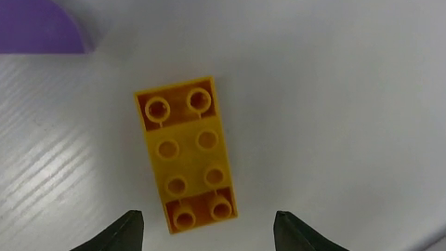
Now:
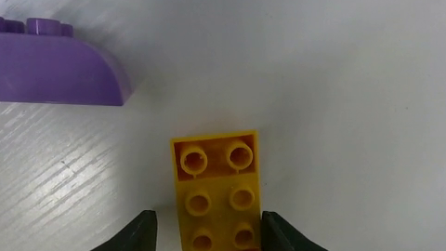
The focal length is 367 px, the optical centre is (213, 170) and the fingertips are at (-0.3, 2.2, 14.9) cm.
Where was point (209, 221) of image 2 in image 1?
[179, 165]
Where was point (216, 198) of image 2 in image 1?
[183, 143]
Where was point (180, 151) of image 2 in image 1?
[145, 103]
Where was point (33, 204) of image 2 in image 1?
[11, 163]
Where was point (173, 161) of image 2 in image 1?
[139, 113]
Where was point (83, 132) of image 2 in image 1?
[52, 91]
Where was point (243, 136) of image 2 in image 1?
[200, 82]
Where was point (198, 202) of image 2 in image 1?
[167, 148]
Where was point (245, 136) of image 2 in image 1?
[202, 82]
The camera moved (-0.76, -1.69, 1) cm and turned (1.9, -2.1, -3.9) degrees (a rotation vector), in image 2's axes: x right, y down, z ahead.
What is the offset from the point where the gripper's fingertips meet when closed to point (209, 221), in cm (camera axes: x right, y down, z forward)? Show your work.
Match in image 1: (179, 165)
Lens distortion: small
With the camera's turn undone = (179, 165) rotated by (-1.9, 2.1, 3.9) degrees = (193, 175)
Disparity in y = 175 − 221 = -46 px
Pixels from centre = 175 − 170 = 5 px
Depth = (focal length × move down − pixels from centre × move ahead) ÷ disparity = (367 × (-1.69) − 5 × 1) ÷ (-46) = (-620.23 − 5) ÷ (-46) = -625.23 ÷ (-46) = 13.6 cm
Right of the camera = (x − centre x) × depth ÷ focal length = (209 − 213) × 13.6 ÷ 367 = -0.1 cm
Down from the camera = (y − centre y) × depth ÷ focal length = (221 − 170) × 13.6 ÷ 367 = 1.9 cm
From the fingertips = (right, down, depth) − fingertips = (-0.1, 1.9, 13.6) − (-0.3, 2.2, 14.9) = (0.2, -0.3, -1.3) cm
Between the fingers? maybe
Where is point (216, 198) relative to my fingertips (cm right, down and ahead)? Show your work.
Match in image 1: (183, 143)
Lens distortion: small
With the camera's turn undone = (183, 143) rotated by (-1.9, 2.1, 3.9) degrees = (198, 154)
Disparity in y = 154 − 198 = -44 px
Pixels from centre = 154 − 170 = -16 px
Depth = (focal length × move down − pixels from centre × move ahead) ÷ disparity = (367 × (-1.69) − (-16) × 1) ÷ (-44) = (-620.23 − (-16)) ÷ (-44) = -604.23 ÷ (-44) = 13.7 cm
Right of the camera = (x − centre x) × depth ÷ focal length = (216 − 213) × 13.7 ÷ 367 = 0.1 cm
Down from the camera = (y − centre y) × depth ÷ focal length = (198 − 170) × 13.7 ÷ 367 = 1.0 cm
From the fingertips = (right, down, depth) − fingertips = (0.1, 1.0, 13.7) − (-0.3, 2.2, 14.9) = (0.4, -1.2, -1.2) cm
Between the fingers? maybe
